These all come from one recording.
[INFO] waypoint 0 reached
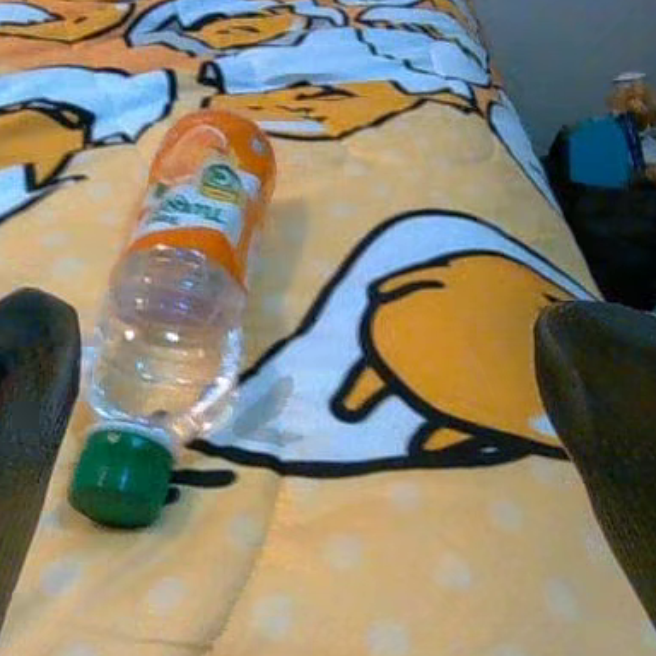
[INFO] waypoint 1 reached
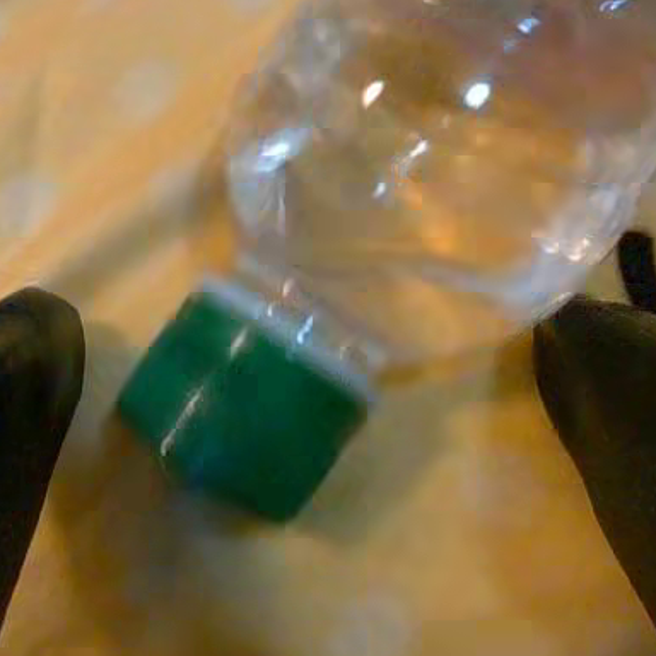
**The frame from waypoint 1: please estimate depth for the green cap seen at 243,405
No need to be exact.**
Roughly 9cm

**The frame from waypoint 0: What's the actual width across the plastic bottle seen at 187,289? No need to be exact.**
Roughly 5cm

